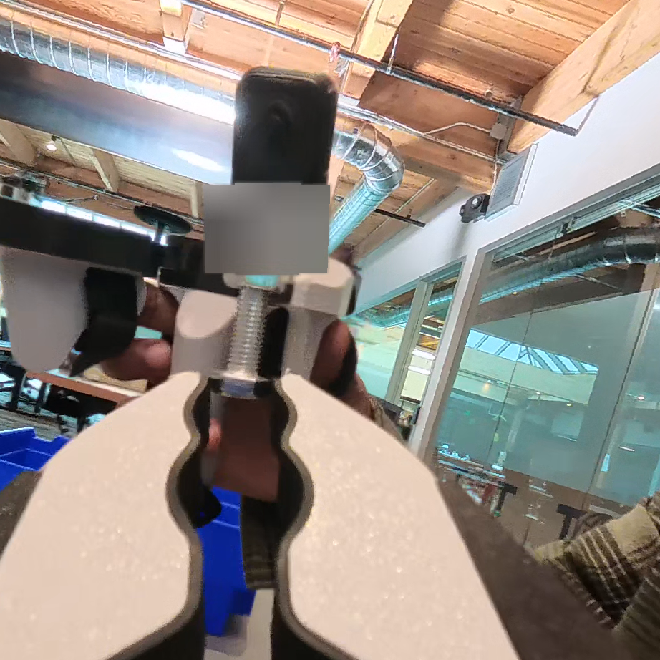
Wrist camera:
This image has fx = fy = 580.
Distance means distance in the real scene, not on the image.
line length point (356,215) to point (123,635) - 494.1 cm
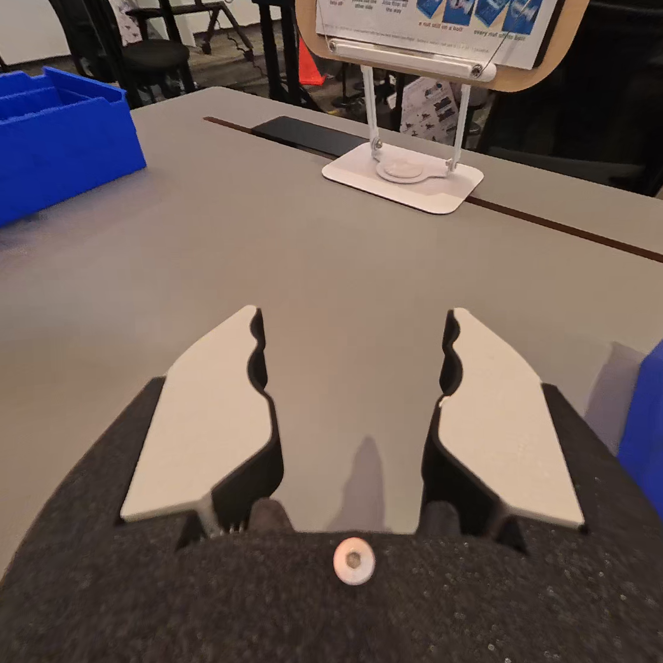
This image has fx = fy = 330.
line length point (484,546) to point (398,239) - 40.1 cm
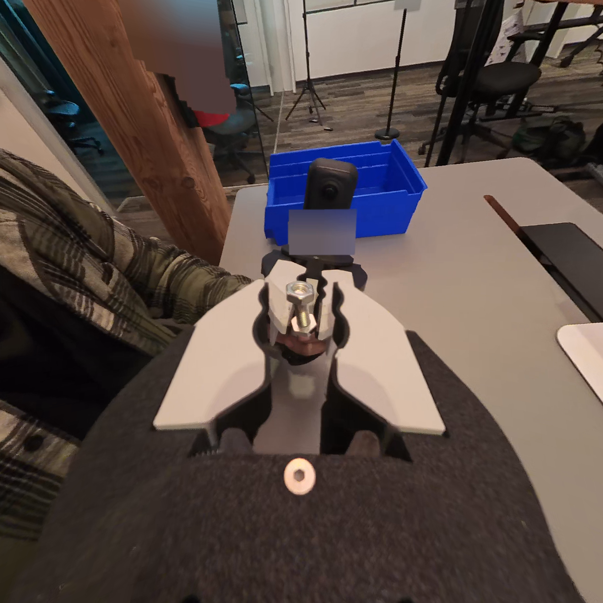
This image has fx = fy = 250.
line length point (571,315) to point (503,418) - 20.9 cm
